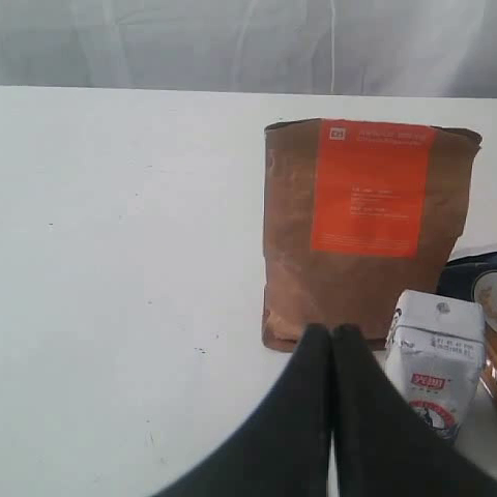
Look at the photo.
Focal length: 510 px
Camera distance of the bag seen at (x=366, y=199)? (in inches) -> About 11.9 inches.
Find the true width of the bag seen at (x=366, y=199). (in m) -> About 0.120 meters.
